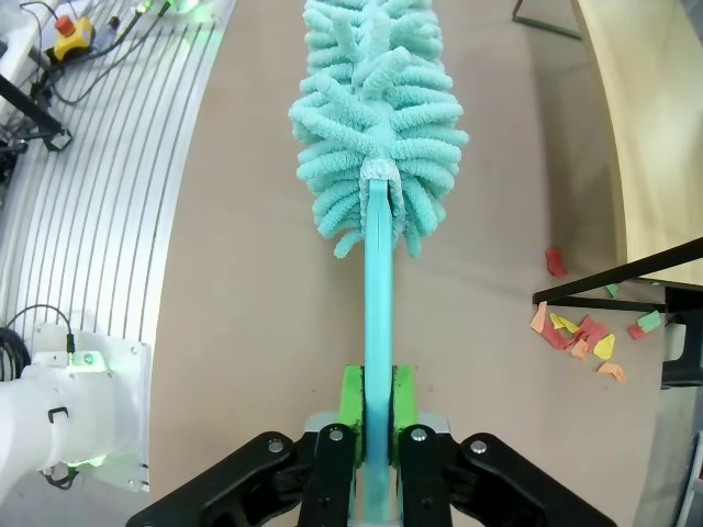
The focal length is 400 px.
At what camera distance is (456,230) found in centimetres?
38.0

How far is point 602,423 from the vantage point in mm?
322

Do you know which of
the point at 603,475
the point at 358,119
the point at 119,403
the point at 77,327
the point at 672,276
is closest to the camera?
the point at 358,119

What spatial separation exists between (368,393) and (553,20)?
0.537 m

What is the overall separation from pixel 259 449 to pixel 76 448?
1.416 ft

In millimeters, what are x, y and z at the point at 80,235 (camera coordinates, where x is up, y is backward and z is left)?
(69, -604, 460)

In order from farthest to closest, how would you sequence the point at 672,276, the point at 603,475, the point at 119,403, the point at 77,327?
the point at 77,327, the point at 119,403, the point at 603,475, the point at 672,276

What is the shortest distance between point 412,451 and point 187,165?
0.443 metres

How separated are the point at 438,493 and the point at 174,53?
0.785m

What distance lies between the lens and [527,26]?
1.320 ft

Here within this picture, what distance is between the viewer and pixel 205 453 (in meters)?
0.386

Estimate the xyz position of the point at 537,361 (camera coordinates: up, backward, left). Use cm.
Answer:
(-8.4, -34.6, -18.9)

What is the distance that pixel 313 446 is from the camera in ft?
0.331

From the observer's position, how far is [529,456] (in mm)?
330

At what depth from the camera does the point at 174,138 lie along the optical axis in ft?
1.965

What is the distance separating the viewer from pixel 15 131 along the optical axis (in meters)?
0.596

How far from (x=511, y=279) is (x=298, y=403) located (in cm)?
24.0

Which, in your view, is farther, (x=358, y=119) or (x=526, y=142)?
(x=526, y=142)

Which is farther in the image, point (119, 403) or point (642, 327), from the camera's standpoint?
point (119, 403)

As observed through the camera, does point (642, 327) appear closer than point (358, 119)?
No

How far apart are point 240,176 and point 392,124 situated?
1.109ft

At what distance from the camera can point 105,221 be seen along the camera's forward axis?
23.63 inches

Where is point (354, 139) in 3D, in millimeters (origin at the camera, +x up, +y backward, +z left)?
(43, -124, -4)
